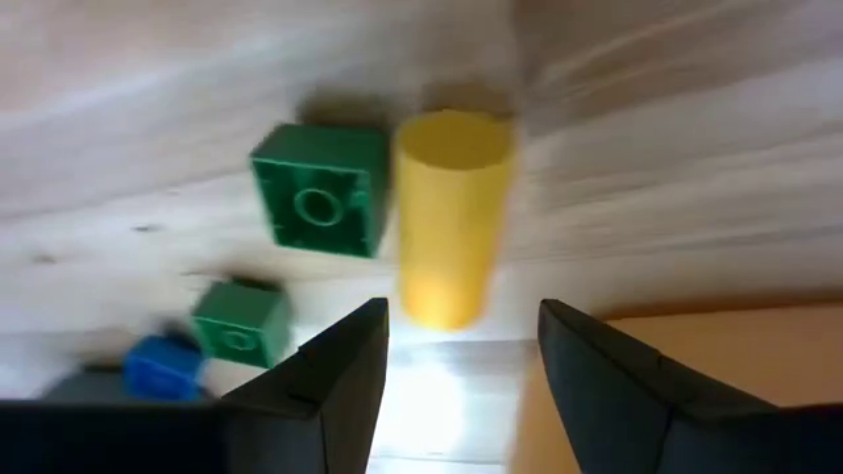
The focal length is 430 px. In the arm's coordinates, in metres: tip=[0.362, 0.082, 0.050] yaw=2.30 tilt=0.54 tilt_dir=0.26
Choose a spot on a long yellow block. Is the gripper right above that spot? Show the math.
Long yellow block: at (448, 212)
Going straight down, the gripper lands at: (475, 268)
Offset right in the picture: about -0.008 m
Offset up in the picture: about 0.019 m
Picture right, in the arm's axes = (cos(yaw), sin(yaw)) = (cos(2.30), sin(2.30)) = (-0.666, 0.746)
Picture up, in the arm's axes = (-sin(yaw), cos(yaw)) = (-0.746, -0.666)
Move = offset right * picture right + offset up * picture up = -0.008 * (-0.666, 0.746) + 0.019 * (-0.746, -0.666) = (-0.009, -0.019) m
Goal = tip + move = (0.362, 0.082) + (-0.009, -0.019) = (0.353, 0.063) m
Length of the move = sqrt((-0.009)^2 + (-0.019)^2) = 0.021 m
Lined up (within 0.02 m)? 0.021 >= 0.02, so no
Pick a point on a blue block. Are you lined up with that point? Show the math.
Blue block: at (162, 365)
Going straight down, the gripper lands at: (475, 268)
Offset right in the picture: about -0.149 m
Offset up in the picture: about -0.105 m
Picture right, in the arm's axes = (cos(yaw), sin(yaw)) = (cos(2.30), sin(2.30)) = (-0.666, 0.746)
Picture up, in the arm's axes = (-sin(yaw), cos(yaw)) = (-0.746, -0.666)
Move = offset right * picture right + offset up * picture up = -0.149 * (-0.666, 0.746) + (-0.105) * (-0.746, -0.666) = (0.178, -0.041) m
Goal = tip + move = (0.362, 0.082) + (0.178, -0.041) = (0.540, 0.041) m
Length of the move = sqrt(0.178^2 + (-0.041)^2) = 0.183 m
Lined up (within 0.02 m)? 0.183 >= 0.02, so no
